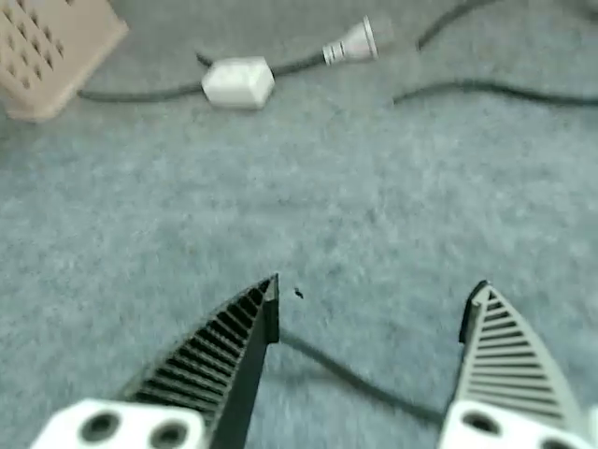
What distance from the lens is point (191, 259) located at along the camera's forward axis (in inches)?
9.49

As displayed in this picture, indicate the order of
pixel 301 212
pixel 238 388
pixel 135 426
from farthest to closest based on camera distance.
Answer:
pixel 301 212, pixel 238 388, pixel 135 426

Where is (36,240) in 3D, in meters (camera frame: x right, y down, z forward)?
(-0.159, 0.013, 0.267)

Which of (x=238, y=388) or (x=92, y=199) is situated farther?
(x=92, y=199)

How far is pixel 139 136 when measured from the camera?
0.982 feet

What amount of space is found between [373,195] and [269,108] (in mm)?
102

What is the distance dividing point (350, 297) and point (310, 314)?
0.02 metres

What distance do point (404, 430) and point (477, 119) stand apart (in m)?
0.18

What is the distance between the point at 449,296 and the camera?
0.652ft

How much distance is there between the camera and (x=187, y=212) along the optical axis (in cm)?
25.8

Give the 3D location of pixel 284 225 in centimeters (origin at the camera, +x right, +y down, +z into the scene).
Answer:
(-0.4, 0.3, 23.9)

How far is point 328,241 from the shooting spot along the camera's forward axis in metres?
0.23

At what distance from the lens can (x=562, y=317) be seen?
0.18m

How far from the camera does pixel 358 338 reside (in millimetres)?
198

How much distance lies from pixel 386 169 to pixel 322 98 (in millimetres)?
74

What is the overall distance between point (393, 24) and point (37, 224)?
277 mm

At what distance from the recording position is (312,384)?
192 mm

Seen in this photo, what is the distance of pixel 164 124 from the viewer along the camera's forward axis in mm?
300

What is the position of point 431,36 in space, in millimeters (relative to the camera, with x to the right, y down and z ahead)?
(96, -126, 293)

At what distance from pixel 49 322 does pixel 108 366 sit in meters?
0.05

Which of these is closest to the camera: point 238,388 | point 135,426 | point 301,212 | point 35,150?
point 135,426

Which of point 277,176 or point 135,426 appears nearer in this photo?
point 135,426

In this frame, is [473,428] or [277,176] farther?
[277,176]
